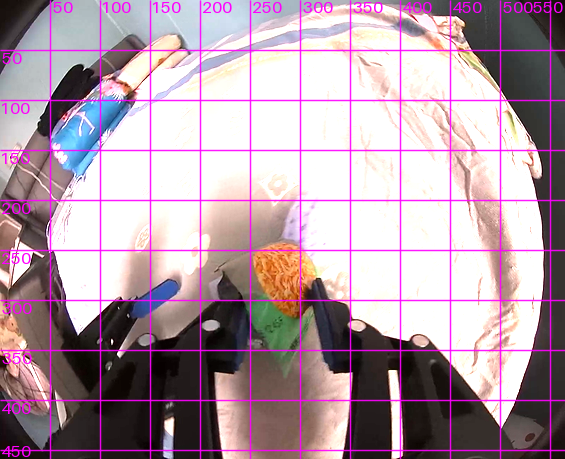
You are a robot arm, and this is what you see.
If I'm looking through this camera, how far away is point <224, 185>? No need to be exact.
0.24 m
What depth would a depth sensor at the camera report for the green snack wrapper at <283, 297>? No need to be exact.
0.11 m
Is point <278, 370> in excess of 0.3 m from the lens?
no
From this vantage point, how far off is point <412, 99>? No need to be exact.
0.17 m
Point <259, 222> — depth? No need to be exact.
0.21 m
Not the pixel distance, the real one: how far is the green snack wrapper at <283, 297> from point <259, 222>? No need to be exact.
0.11 m
